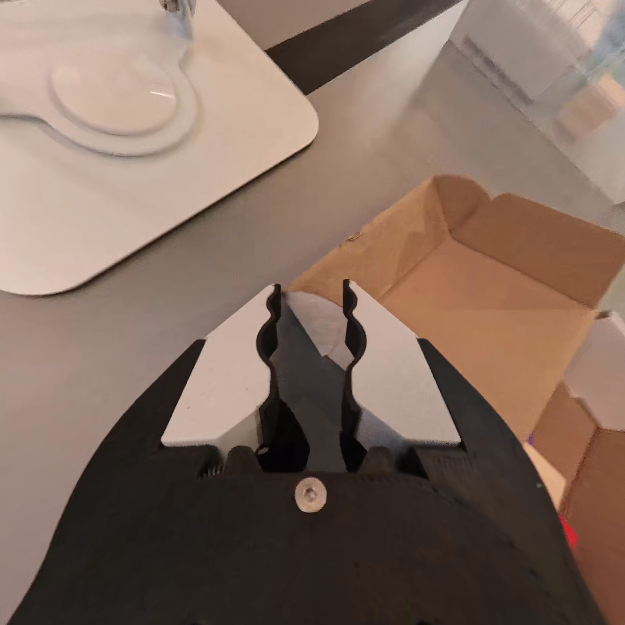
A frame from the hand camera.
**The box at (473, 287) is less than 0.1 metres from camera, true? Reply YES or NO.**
NO.

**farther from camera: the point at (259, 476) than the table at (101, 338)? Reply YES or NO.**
NO.

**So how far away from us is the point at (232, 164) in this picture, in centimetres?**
Estimated at 17.5 centimetres.

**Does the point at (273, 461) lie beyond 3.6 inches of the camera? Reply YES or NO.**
YES.

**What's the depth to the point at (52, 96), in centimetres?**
14.7 centimetres from the camera.

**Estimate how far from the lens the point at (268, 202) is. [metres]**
It's about 0.180 metres away.

